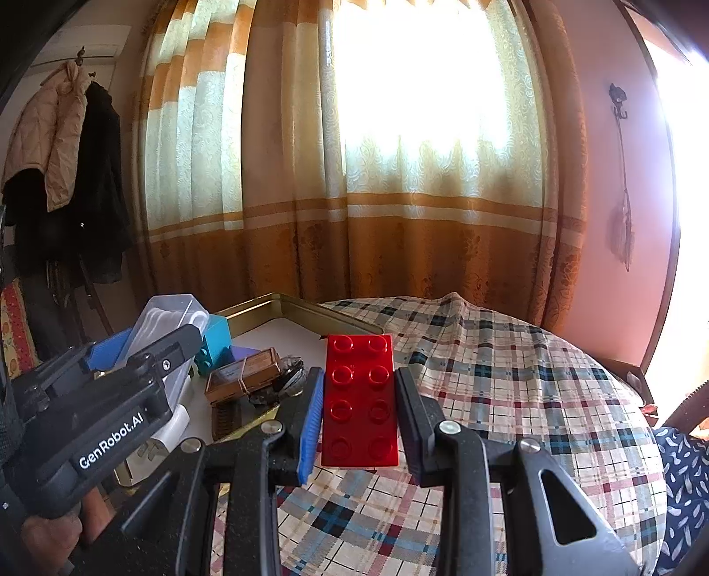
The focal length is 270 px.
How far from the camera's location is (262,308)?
1.232 ft

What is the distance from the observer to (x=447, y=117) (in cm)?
53.6

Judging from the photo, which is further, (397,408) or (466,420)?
(466,420)

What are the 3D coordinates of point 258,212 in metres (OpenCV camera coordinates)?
(-0.281, -0.262, 0.703)

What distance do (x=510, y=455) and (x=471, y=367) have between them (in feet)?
0.821

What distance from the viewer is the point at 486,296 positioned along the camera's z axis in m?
0.672

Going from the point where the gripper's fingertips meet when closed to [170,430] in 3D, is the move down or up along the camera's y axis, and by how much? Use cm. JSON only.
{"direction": "down", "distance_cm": 6.6}

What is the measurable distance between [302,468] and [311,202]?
0.769 metres

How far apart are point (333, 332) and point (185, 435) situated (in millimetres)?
215

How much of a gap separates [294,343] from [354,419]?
9.83 inches

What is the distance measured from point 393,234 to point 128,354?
650 millimetres

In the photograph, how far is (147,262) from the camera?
1.167 m

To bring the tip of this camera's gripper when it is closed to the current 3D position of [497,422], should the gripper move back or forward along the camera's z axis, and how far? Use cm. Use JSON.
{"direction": "forward", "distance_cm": 8.2}

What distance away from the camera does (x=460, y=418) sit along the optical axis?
22.4 cm

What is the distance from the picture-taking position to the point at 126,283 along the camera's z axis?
1241 mm

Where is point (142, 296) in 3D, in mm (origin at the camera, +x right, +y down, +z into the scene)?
(-1313, -55, 1285)

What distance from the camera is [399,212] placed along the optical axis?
0.662 metres

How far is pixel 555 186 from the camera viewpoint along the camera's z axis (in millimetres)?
440

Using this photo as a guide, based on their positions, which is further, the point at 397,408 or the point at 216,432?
the point at 216,432

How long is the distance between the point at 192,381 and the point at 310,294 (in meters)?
0.604

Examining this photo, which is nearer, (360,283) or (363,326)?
(363,326)

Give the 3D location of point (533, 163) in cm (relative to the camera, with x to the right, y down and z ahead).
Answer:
(40.5, -32.7, 46.6)

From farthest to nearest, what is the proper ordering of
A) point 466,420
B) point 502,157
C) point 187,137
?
point 187,137
point 502,157
point 466,420

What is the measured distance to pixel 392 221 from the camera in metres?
0.679

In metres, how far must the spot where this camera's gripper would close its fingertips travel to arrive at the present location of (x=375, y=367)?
0.018

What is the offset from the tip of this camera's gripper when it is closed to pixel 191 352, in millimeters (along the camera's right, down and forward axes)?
(-96, -10, 4)

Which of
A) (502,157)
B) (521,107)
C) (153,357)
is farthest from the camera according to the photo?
(502,157)
